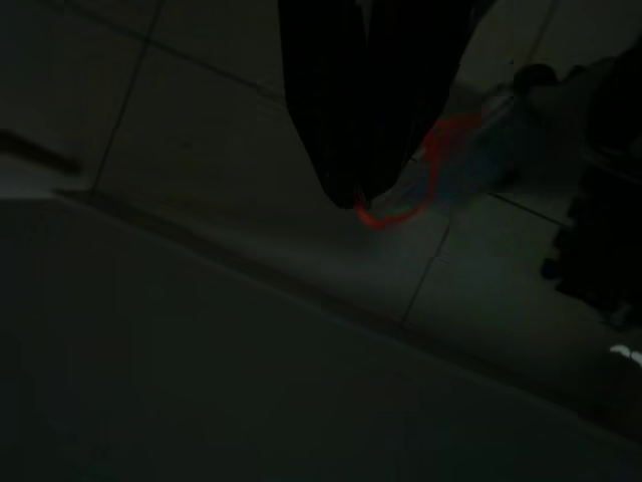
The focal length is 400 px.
- Estimate how far from the lens the spot at pixel <343, 269> is.
- Approx. 69.5 cm.
- Of the spot at pixel <336, 201> and the spot at pixel <247, 271>, is the latter farther from the camera? Yes or no?
- Yes.
- Kindly provide the distance between the spot at pixel <115, 176> and the spot at pixel <540, 223>.
- Approx. 75.4 cm.
- please estimate depth for the spot at pixel <218, 78>
- Approx. 67.8 cm.
- In the actual world, the spot at pixel <218, 78> is how far from the spot at pixel <343, 269>?
- Approx. 39.3 cm.
- Tell me how far into the scene the spot at pixel <540, 223> sits, measured from the camera.
- Approx. 66.6 cm.
